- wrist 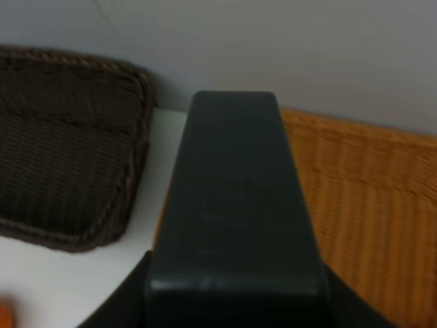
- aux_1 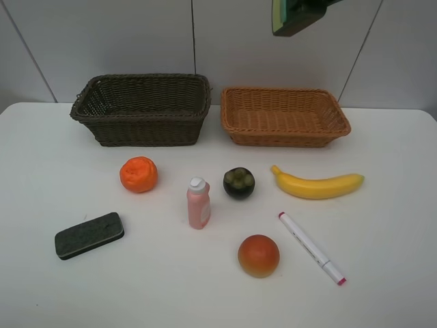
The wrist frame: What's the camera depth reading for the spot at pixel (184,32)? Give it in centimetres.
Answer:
37.1 cm
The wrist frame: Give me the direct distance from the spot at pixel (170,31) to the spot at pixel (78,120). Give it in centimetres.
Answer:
19.8 cm
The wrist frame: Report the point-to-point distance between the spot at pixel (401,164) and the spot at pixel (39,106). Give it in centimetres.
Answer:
41.9 cm
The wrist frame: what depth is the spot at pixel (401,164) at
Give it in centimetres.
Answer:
42.0 cm
